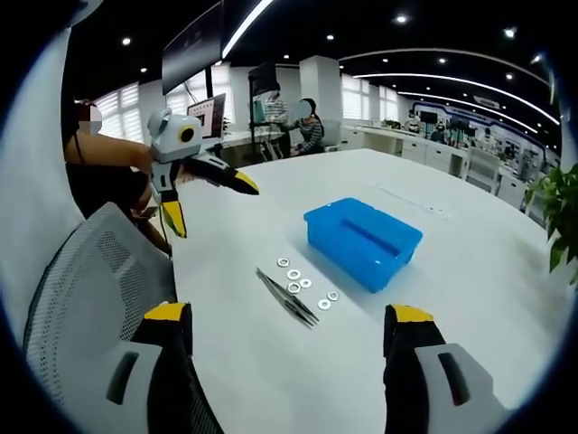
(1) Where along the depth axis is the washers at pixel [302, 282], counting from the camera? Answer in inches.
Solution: 10.0
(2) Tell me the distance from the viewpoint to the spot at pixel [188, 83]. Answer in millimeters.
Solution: 2968
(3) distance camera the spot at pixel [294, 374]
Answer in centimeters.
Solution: 14.4
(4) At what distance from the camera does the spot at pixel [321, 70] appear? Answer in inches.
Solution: 129.0
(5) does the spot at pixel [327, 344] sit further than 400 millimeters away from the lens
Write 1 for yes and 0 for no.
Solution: 0
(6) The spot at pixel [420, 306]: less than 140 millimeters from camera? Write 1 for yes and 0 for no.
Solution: 0
